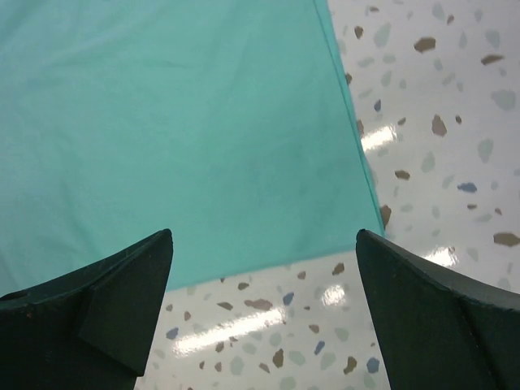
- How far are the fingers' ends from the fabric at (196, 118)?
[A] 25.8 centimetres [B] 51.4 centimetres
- [A]
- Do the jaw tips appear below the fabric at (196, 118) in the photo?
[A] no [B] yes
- [B]
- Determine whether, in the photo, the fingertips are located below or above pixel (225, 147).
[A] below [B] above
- [A]
